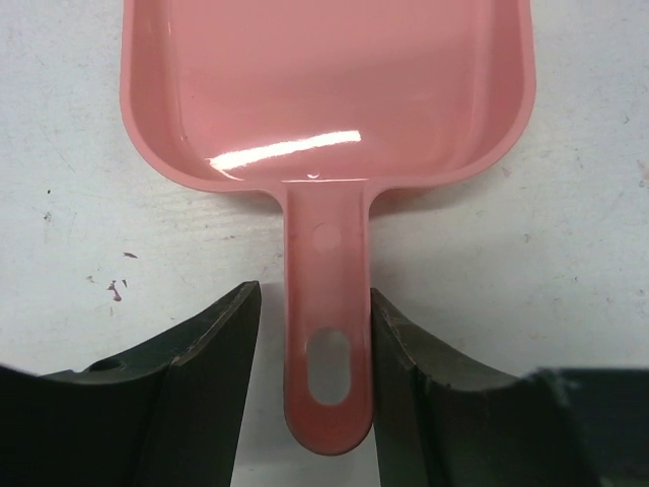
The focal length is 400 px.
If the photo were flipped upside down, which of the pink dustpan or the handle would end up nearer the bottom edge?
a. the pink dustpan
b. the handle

a.

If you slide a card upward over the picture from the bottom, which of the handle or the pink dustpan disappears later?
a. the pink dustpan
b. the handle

a.

